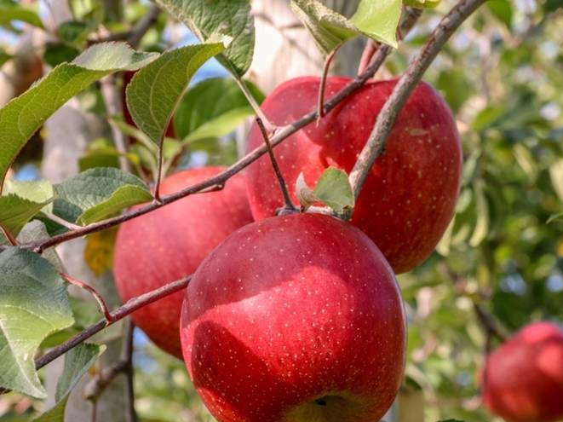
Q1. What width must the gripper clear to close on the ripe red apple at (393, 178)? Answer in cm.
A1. I'd estimate 8.4cm.

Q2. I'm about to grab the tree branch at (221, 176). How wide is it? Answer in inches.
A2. About 0.2in, judging by the image.

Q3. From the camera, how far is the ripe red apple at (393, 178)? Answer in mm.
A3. It's 487mm away.

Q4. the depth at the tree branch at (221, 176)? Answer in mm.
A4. Its depth is about 453mm.

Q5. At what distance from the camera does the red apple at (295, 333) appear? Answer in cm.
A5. The camera is 41.3cm from the red apple at (295, 333).

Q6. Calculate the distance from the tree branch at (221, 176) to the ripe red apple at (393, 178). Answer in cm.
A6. Just about 7.3cm.

